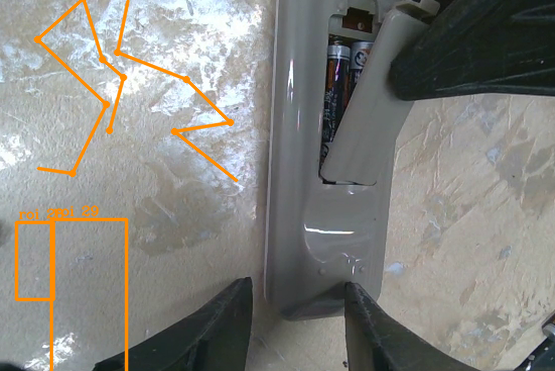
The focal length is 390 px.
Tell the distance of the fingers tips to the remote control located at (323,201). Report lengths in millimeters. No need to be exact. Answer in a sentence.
Distance is 35mm.
